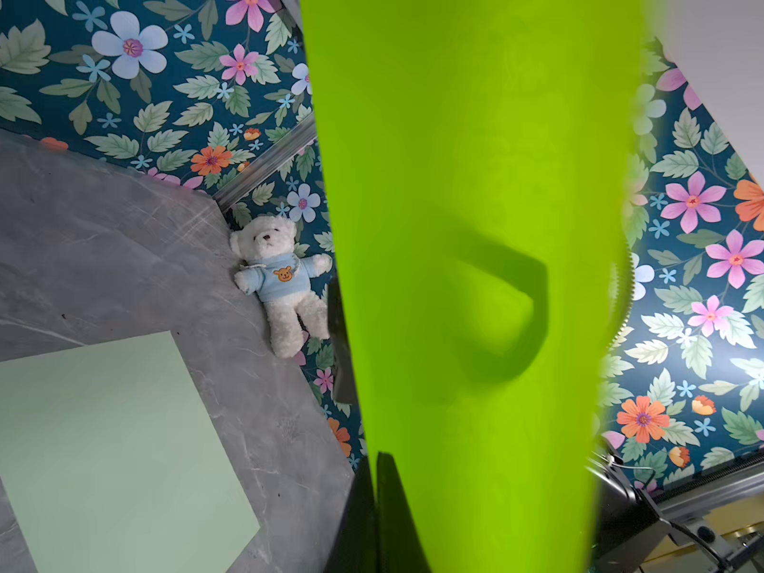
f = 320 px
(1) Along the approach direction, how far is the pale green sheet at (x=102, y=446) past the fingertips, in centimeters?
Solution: approximately 18 cm
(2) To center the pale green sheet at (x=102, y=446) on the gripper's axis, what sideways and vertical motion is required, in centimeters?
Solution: left: 30 cm, down: 21 cm
